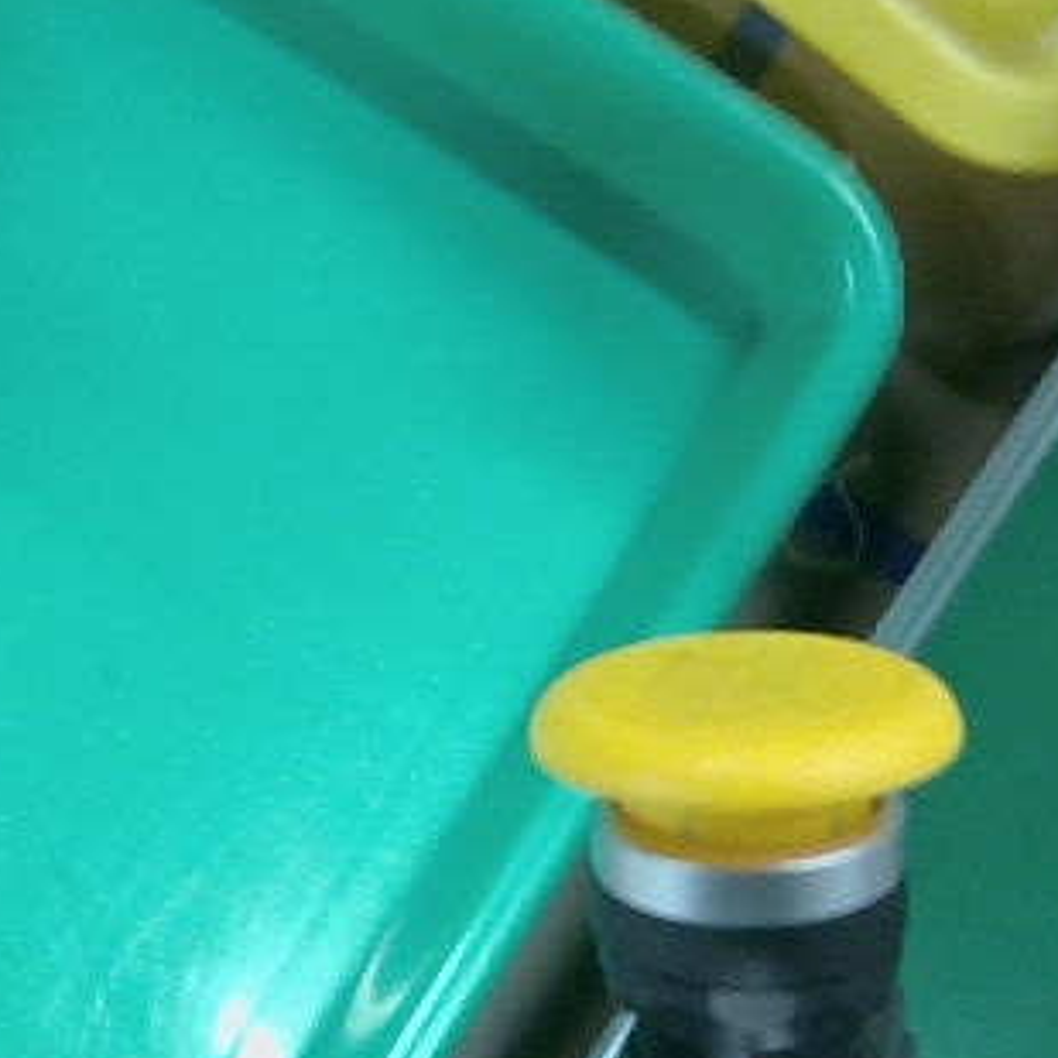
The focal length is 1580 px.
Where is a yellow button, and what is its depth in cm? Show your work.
Location: (734, 744)
Endpoints: (544, 766), (959, 720)
Span in pixels = √((959 - 544)² + (766 - 720)²) = 418 px
True span ≈ 3.6 cm
Distance from the camera = focal length × true span / span in pixels = 1580 × 3.6 / 418 = 13.6 cm
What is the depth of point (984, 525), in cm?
25.7
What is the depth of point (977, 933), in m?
0.249
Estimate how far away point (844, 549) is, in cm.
30.4
